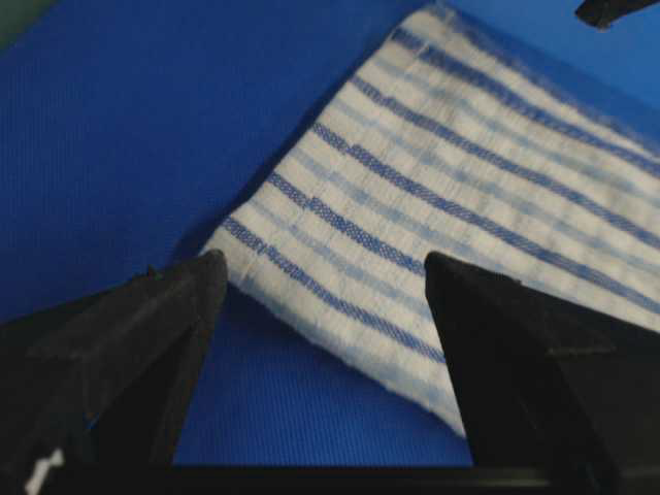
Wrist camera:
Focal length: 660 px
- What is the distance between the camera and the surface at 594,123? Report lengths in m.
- Depth: 0.254 m.
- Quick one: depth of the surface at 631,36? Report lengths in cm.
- Roughly 27.3 cm.
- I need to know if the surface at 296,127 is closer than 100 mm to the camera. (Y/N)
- N.
